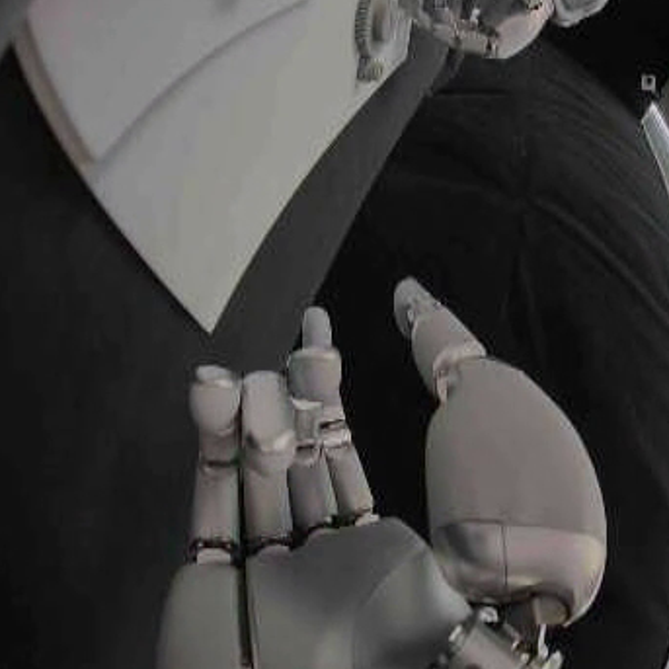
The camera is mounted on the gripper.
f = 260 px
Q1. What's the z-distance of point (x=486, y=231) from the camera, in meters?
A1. ~0.680 m.

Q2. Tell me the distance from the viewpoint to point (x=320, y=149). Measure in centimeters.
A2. ~21.8 cm.

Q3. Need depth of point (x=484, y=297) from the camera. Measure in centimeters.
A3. ~62.1 cm.

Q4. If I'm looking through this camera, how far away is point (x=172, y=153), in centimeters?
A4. ~9.7 cm.

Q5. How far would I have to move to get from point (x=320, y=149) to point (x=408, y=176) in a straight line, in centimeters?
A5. ~65.7 cm.

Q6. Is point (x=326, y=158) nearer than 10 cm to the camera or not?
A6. No.

